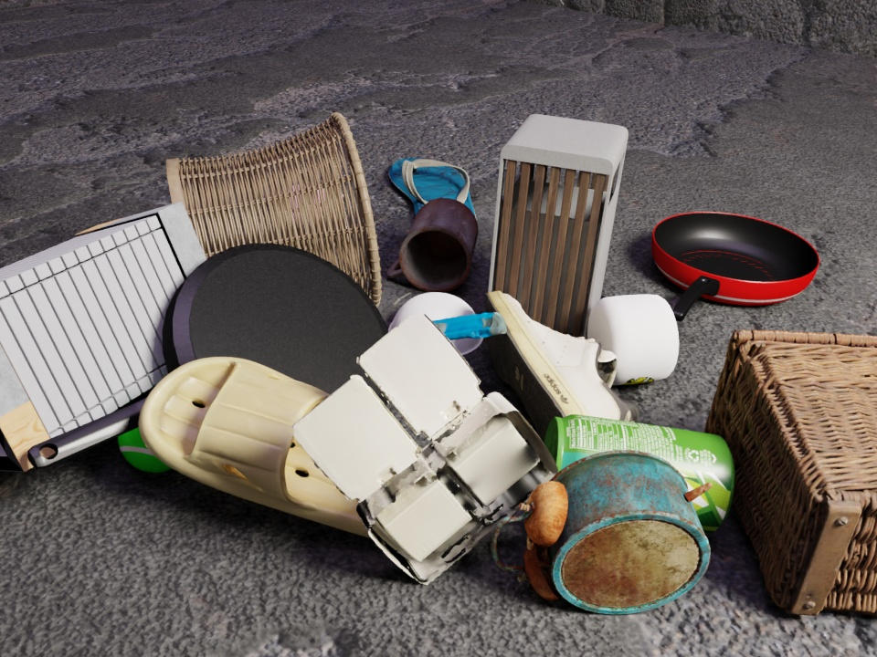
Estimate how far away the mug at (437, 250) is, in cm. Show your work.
Edge pixels: (438, 198), (438, 291)
Actual span across the line of sight ≈ 12.0 cm
Span in pixels = 291 - 198 = 93 px
Focal length ≈ 840 px
Distance from the camera = focal length * actual span / span in pixels = 840 * 12.0 / 93 = 108.4 cm
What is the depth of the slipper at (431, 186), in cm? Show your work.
Edge pixels: (389, 178), (470, 178)
Actual span across the line of sight ≈ 12.4 cm
Span in pixels = 470 - 389 = 81 px
Distance from the camera = focal length * actual span / span in pixels = 840 * 12.4 / 81 = 128.6 cm
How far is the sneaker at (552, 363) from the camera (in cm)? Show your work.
Edge pixels: (488, 294), (633, 418)
Actual span across the line of sight ≈ 19.4 cm
Span in pixels = sqrt((633 - 488)^2 + (418 - 294)^2) = 191 px
Distance from the camera = focal length * actual span / span in pixels = 840 * 19.4 / 191 = 85.3 cm
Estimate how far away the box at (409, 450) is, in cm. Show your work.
Edge pixels: (357, 357), (504, 517)
Actual span across the line of sight ≈ 16.2 cm
Span in pixels = sqrt((504 - 357)^2 + (517 - 357)^2) = 217 px
Distance from the camera = focal length * actual span / span in pixels = 840 * 16.2 / 217 = 62.7 cm
